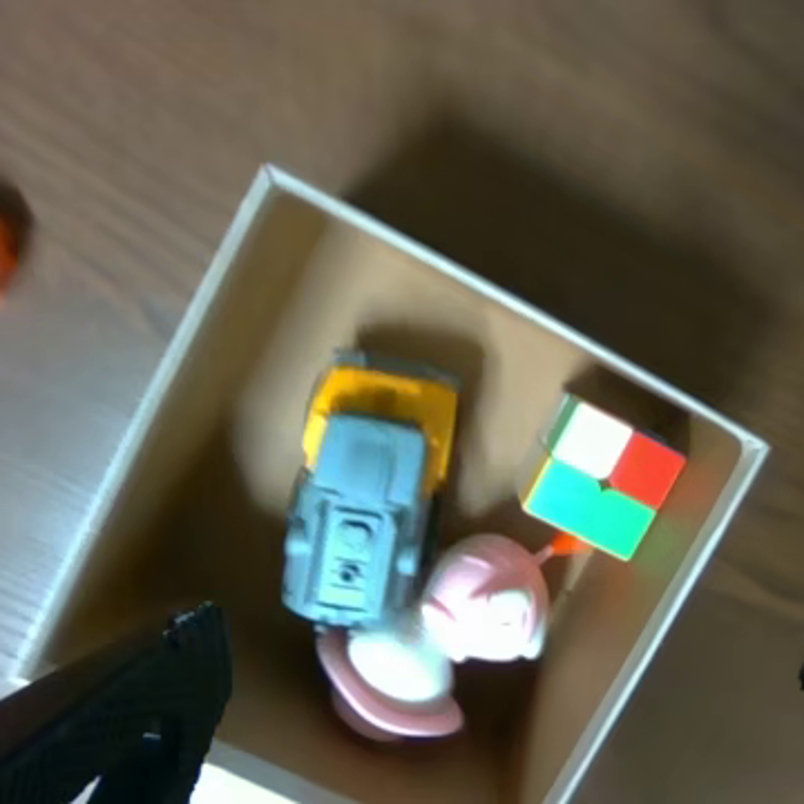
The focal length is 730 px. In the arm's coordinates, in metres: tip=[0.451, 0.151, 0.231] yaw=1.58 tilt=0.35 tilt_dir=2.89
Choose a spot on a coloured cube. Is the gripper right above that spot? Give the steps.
Coloured cube: pixel (610, 470)
Where the gripper would land: (465, 429)
Error right in the image ~ 0.056 m
Error up in the image ~ -0.010 m
Image right, in the arm's axes = (cos(yaw), sin(yaw)) = (cos(1.58), sin(1.58)) = (-0.009, 1.000)
Image up, in the arm's axes = (-sin(yaw), cos(yaw)) = (-1.000, -0.009)
Move = error right * image right + error up * image up = 0.056 * (-0.009, 1.000) + (-0.010) * (-1.000, -0.009) = (0.009, 0.056) m
Goal = tip + move = (0.451, 0.151) + (0.009, 0.056) = (0.460, 0.207) m
Distance to move = sqrt(0.009**2 + 0.056**2) = 0.057 m
Lined up (within 0.02 m)? 0.057 >= 0.02, so no
